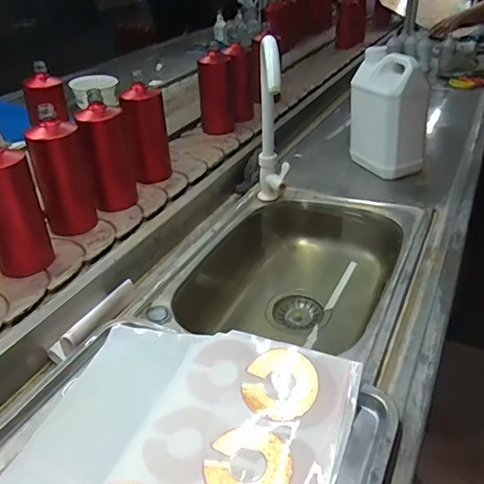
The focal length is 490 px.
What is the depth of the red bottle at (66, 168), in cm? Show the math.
Endpoints: (43, 103), (77, 235)
True size: about 22.5 cm
Size in pixels = sqrt((77 - 43)^2 + (235 - 103)^2) = 136 px
Depth = focal length * true size / size in pixels = 490 * 22.5 / 136 = 81.1 cm
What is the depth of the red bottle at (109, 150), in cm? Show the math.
Endpoints: (91, 89), (122, 210)
True size: about 22.5 cm
Size in pixels = sqrt((122 - 91)^2 + (210 - 89)^2) = 125 px
Depth = focal length * true size / size in pixels = 490 * 22.5 / 125 = 88.2 cm
